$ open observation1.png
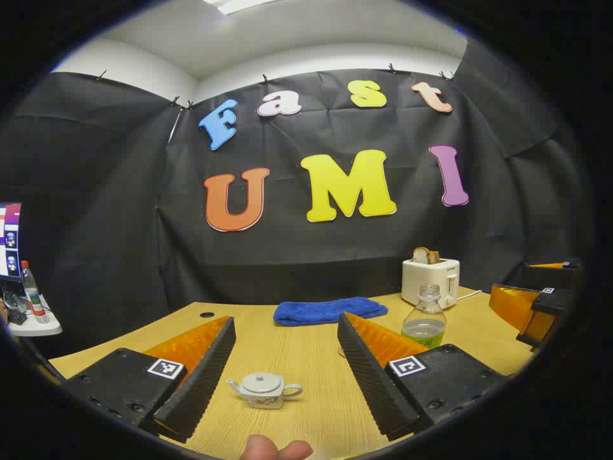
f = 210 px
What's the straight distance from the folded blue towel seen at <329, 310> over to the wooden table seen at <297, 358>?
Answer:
about 9.8 inches
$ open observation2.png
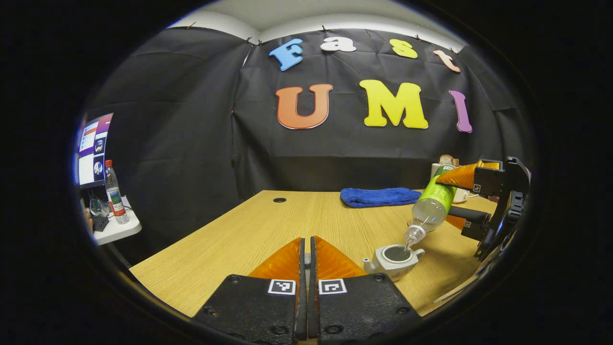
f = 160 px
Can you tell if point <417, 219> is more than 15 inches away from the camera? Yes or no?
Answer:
no
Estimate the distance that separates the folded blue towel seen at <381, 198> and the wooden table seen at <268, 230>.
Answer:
about 16.4 inches
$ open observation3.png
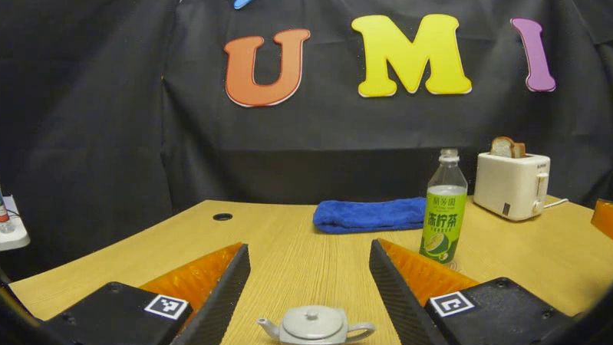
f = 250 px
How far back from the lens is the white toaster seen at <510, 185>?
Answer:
about 15.6 inches
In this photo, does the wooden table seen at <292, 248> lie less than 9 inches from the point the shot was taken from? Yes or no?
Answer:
no
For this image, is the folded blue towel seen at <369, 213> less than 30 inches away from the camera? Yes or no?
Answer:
yes
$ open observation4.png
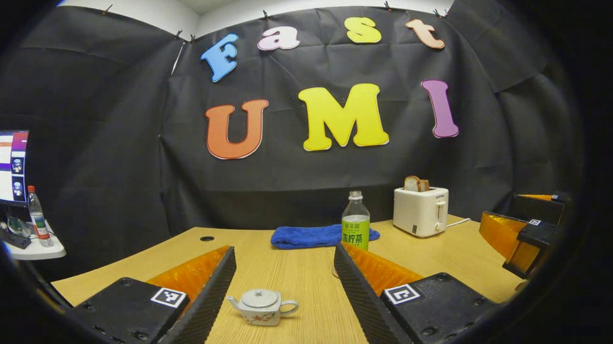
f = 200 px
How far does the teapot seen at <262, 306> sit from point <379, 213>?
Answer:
about 25.2 inches
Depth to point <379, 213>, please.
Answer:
about 29.1 inches
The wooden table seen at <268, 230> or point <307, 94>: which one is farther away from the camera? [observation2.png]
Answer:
point <307, 94>
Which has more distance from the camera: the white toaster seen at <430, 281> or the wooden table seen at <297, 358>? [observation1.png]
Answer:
the white toaster
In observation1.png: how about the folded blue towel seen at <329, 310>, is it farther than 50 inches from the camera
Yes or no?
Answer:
no
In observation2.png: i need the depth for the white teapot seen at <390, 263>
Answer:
about 5.6 inches
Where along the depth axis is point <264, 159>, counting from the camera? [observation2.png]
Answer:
about 31.4 inches
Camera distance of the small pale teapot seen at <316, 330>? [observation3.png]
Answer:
about 6.3 inches
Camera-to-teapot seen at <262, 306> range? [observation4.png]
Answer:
about 7.8 inches
